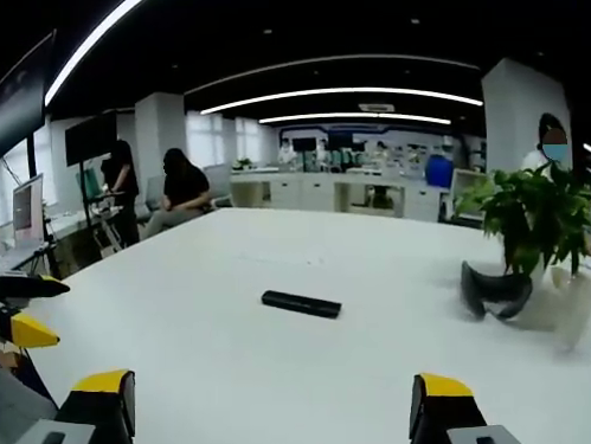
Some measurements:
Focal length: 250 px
(1) Next: the spot at pixel (226, 285) or the spot at pixel (289, 333), which is closer to the camera?
Solution: The spot at pixel (289, 333)
(2) The spot at pixel (222, 109) is how far from the camera?
Solution: 4.73 meters
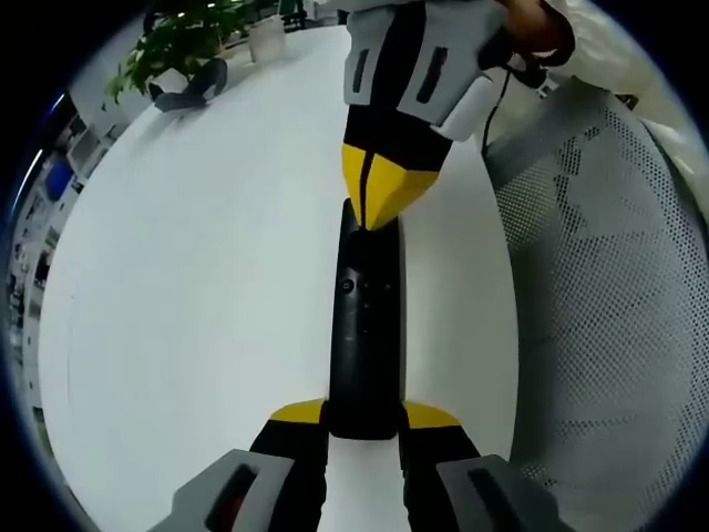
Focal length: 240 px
(3) Next: the spot at pixel (330, 93) or the spot at pixel (435, 326), which is closer to the camera?
Solution: The spot at pixel (435, 326)
(4) The spot at pixel (212, 255) is how far from the camera?
Solution: 0.16 meters
